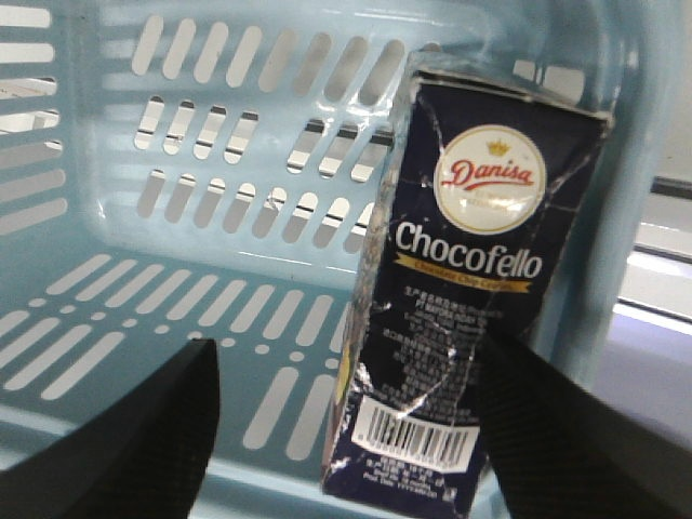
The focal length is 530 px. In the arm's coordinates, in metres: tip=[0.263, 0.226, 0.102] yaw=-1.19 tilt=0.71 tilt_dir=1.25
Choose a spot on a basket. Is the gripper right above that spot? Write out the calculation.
Basket: at (217, 162)
Going straight down, the gripper lands at: (370, 369)
Gap right in the picture ≈ -0.149 m
Gap up in the picture ≈ 0.082 m
Picture right, in the arm's axes = (cos(yaw), sin(yaw)) = (cos(-1.19), sin(-1.19)) = (0.372, -0.928)
Picture up, in the arm's axes = (-sin(yaw), cos(yaw)) = (0.928, 0.372)
Move = gap right × picture right + gap up × picture up = -0.149 × (0.372, -0.928) + 0.082 × (0.928, 0.372) = (0.021, 0.169) m
Target = tip + move = (0.263, 0.226) + (0.021, 0.169) = (0.284, 0.395) m
Distance to move = √(0.021² + 0.169²) = 0.170 m
Lined up (within 0.02 m)? 0.170 ≥ 0.02, so no
